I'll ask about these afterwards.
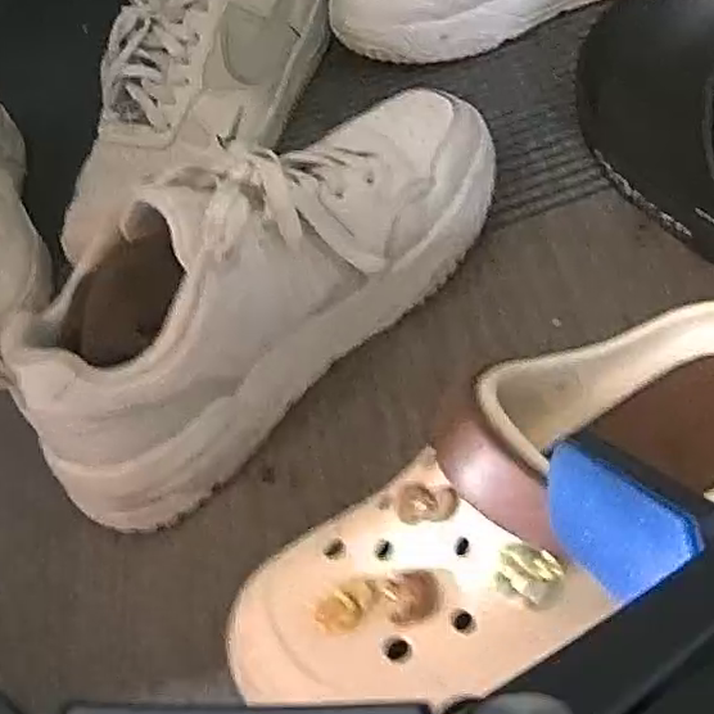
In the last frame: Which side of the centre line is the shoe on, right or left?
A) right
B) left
B
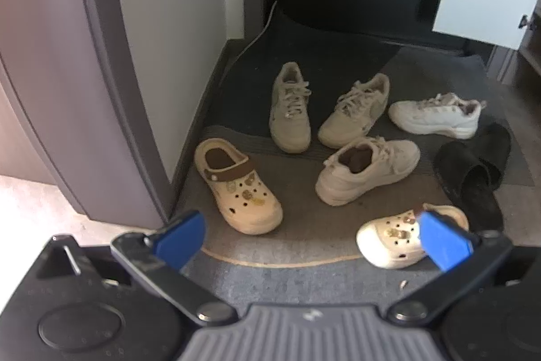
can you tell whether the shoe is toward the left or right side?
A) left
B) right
B
